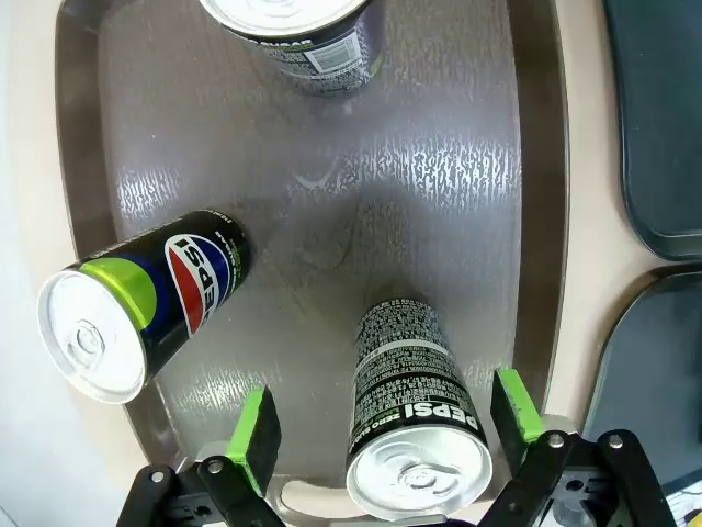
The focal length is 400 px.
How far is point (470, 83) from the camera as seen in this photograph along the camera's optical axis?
19.1 cm

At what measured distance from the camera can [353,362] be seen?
0.245 m

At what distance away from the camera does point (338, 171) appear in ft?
0.688

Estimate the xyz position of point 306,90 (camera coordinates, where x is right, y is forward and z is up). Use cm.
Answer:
(-2.2, 18.8, 9.1)

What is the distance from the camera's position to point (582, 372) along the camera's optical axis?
24.7 centimetres

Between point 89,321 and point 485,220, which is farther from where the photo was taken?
point 485,220

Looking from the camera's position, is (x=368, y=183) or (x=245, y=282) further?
(x=245, y=282)

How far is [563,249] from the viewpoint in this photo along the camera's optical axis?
0.633 feet

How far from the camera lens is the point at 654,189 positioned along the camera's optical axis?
202 millimetres

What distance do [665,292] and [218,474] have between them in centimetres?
29.5

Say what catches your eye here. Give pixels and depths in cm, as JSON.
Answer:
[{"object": "can", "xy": [416, 423], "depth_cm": 12.0}]

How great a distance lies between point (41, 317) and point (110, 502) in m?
0.361

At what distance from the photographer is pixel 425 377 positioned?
5.71 inches

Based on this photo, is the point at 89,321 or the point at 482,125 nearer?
the point at 89,321

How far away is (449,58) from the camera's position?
0.613 feet

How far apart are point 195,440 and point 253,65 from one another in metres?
0.269

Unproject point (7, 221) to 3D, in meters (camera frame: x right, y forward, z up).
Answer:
(-0.276, 0.232, 0.038)

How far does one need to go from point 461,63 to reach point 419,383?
0.162m
